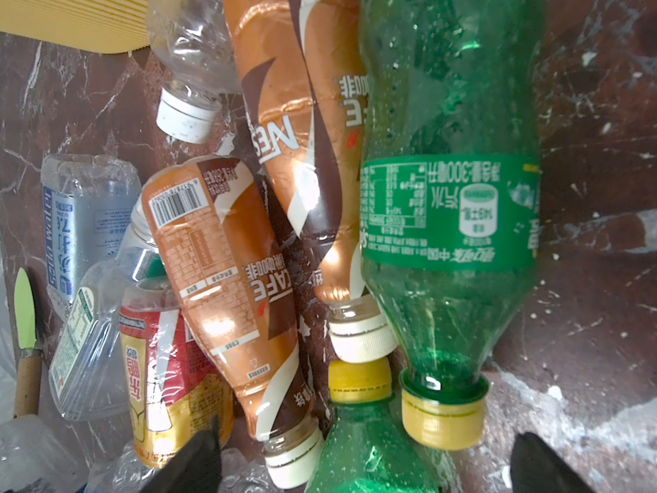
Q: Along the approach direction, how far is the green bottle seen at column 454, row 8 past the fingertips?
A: Roughly 7 centimeters ahead of the tips.
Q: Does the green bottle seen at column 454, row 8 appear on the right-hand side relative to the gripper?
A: Yes
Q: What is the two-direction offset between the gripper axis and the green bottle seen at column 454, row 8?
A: Shift 3 centimeters to the right and 9 centimeters up.
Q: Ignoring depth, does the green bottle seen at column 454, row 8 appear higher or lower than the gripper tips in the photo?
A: In the photo, the green bottle seen at column 454, row 8 appears higher than the gripper tips.
